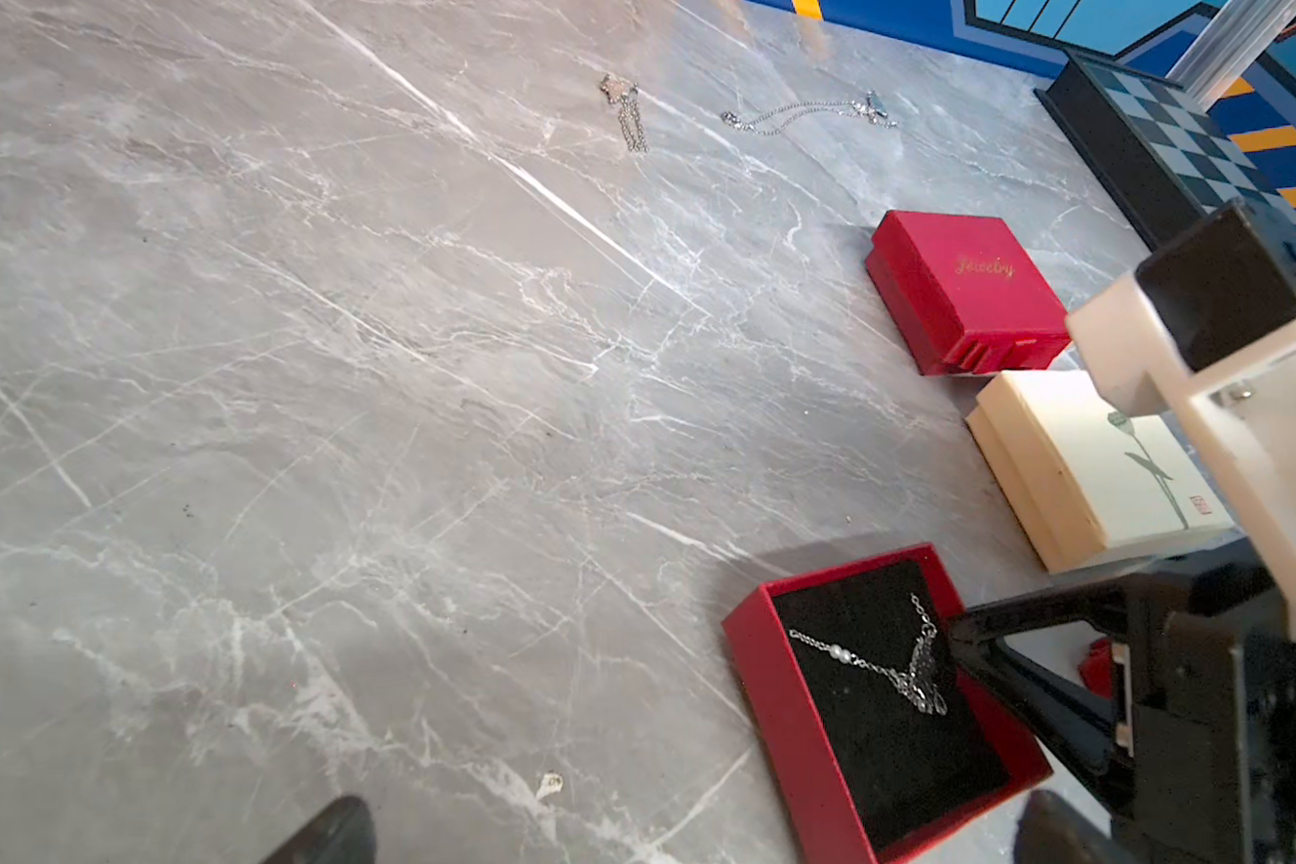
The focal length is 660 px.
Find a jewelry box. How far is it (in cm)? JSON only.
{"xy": [783, 724], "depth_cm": 20.8}
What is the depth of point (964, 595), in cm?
28.1
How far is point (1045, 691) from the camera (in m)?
0.211
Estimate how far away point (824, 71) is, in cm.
49.9
